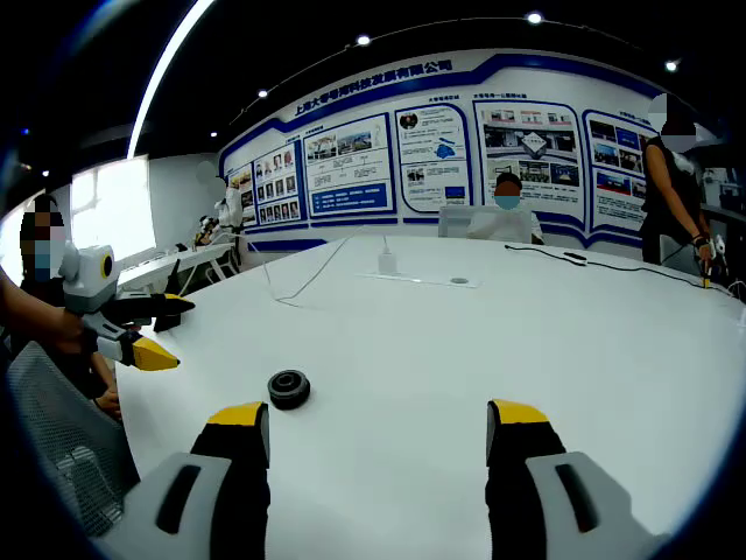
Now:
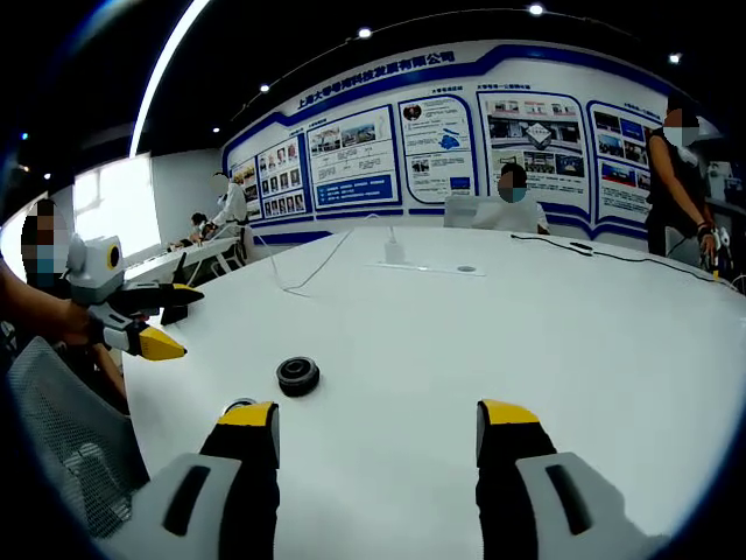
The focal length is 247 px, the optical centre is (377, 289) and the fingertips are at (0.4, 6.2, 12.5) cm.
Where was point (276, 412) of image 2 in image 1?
[266, 412]
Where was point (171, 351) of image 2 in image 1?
[165, 362]
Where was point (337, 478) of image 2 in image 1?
[332, 489]
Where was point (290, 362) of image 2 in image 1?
[281, 375]
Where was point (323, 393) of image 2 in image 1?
[316, 405]
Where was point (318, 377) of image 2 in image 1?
[309, 391]
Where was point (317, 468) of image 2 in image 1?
[312, 479]
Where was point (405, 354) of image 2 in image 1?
[397, 367]
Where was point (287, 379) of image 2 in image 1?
[278, 393]
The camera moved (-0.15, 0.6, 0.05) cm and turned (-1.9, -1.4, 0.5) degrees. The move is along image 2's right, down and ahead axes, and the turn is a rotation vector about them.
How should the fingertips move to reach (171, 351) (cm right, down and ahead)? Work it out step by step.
Same point in image 1: (165, 362)
Lens distortion: too large to triangulate
Depth by eye ≈ 15.3 cm
Right of the camera ≈ -17.8 cm
Down from the camera ≈ 5.4 cm
From the fingertips = (right, down, depth) - fingertips = (-17.8, 5.4, 15.3) - (0.4, 6.2, 12.5) = (-18.2, -0.8, 2.8) cm
Between the fingers? no
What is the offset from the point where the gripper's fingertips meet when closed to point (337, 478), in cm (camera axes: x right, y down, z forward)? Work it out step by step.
Same point in image 1: (332, 489)
Lens distortion: too large to triangulate
Depth by eye ≈ 13.1 cm
Right of the camera ≈ -2.8 cm
Down from the camera ≈ 13.0 cm
From the fingertips = (right, down, depth) - fingertips = (-2.8, 13.0, 13.1) - (0.4, 6.2, 12.5) = (-3.2, 6.8, 0.6) cm
Between the fingers? no
